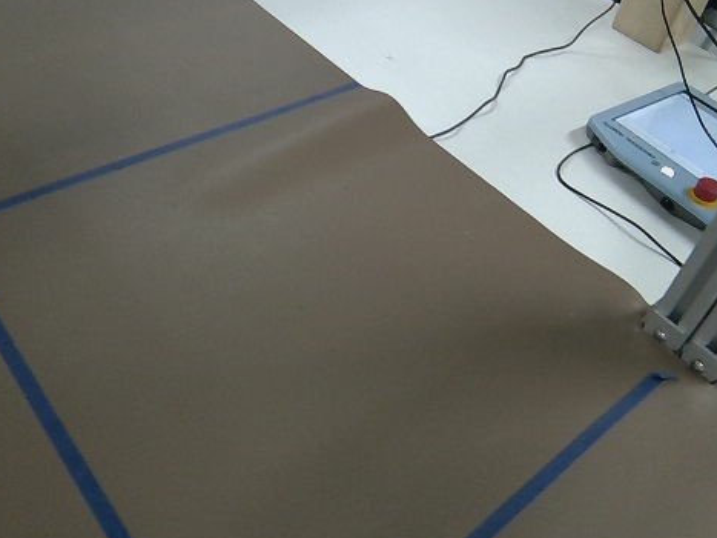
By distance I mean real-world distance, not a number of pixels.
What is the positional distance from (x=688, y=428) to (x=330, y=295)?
0.260 metres

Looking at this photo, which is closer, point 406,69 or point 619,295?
point 619,295

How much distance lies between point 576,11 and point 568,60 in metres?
0.176

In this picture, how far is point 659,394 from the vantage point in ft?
1.618

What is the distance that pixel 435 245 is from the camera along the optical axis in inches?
22.37

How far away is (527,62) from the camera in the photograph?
101.0cm

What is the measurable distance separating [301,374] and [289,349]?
2.1 centimetres

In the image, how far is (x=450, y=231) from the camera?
0.582 meters

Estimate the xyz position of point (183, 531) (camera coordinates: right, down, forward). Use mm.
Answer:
(-94, 140, 390)

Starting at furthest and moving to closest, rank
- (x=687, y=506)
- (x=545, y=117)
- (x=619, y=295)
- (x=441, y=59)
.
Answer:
(x=441, y=59), (x=545, y=117), (x=619, y=295), (x=687, y=506)

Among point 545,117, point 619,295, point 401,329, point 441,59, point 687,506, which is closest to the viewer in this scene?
point 687,506

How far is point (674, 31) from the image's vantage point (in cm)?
106.7

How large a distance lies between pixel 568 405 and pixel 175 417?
255 mm

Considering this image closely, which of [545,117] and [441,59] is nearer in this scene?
[545,117]

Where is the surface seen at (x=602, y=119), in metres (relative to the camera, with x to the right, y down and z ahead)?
(0.304, -0.186, 0.868)

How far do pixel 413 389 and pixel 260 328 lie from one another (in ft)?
0.368

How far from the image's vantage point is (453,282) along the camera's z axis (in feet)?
1.779

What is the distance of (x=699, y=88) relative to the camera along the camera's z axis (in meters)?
1.016

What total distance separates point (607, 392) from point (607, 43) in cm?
76.8

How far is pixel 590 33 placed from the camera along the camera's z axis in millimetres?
1100

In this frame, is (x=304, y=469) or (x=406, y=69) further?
(x=406, y=69)

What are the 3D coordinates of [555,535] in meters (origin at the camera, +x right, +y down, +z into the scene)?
(0.113, 0.154, 0.413)

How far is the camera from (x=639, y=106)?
90.0 centimetres
